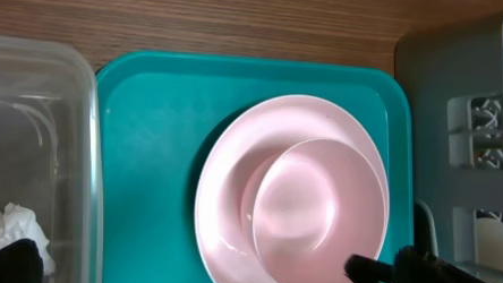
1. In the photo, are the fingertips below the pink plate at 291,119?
Yes.
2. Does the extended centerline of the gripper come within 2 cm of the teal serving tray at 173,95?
No.
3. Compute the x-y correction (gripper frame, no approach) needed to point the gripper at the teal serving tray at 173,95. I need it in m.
Move 0.035 m to the left and 0.031 m down.
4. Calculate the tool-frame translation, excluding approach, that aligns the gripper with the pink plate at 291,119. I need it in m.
The sideways and vertical offset from the gripper's axis to the pink plate at 291,119 is 0.063 m to the right and 0.058 m down.
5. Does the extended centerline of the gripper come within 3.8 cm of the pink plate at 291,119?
No.
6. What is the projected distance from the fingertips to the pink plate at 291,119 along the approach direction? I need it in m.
Close to 0.217 m.
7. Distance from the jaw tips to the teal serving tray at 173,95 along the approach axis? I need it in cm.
20.2 cm in the pointing direction.
